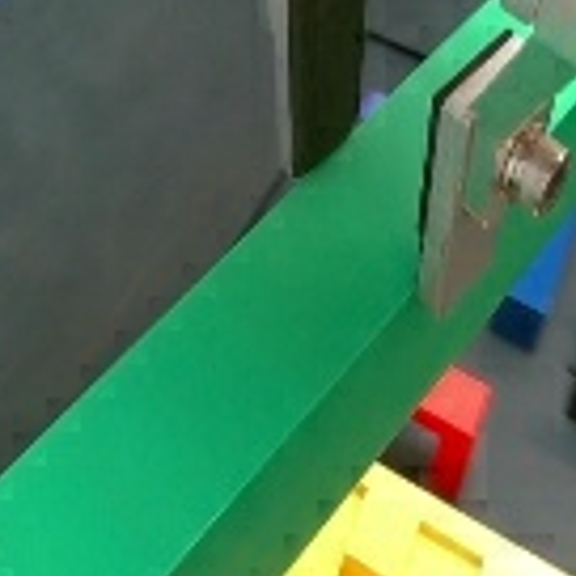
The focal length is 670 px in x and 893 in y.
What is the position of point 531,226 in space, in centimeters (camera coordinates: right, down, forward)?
(7.3, -1.4, 19.5)

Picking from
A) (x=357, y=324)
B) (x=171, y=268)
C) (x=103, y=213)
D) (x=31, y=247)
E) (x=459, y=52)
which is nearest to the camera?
(x=357, y=324)

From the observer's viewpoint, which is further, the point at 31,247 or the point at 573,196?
the point at 31,247

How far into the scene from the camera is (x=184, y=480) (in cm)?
14.2

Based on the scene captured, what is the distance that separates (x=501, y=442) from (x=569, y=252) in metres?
0.156

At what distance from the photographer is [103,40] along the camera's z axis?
0.486m

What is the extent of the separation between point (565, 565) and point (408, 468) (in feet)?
0.367

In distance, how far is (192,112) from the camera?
529 mm

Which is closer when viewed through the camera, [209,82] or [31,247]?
[31,247]

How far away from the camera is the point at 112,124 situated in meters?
0.485

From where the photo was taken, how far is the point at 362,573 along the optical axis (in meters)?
0.369

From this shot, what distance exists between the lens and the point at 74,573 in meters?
0.135

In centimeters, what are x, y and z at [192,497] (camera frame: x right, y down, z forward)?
(-2.0, 3.3, 14.0)

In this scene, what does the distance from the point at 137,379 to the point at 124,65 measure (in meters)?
0.375

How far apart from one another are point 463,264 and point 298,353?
1.59 inches

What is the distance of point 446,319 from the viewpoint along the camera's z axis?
17.5 cm

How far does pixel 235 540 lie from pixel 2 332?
1.062ft

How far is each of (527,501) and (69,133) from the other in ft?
1.185

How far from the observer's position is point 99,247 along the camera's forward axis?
0.469 meters

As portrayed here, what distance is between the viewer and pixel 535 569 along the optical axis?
355 millimetres

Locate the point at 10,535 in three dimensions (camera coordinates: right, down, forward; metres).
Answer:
(-0.058, 0.039, 0.142)

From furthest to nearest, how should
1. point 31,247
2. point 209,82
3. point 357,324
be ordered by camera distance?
1. point 209,82
2. point 31,247
3. point 357,324

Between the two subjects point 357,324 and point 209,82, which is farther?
point 209,82
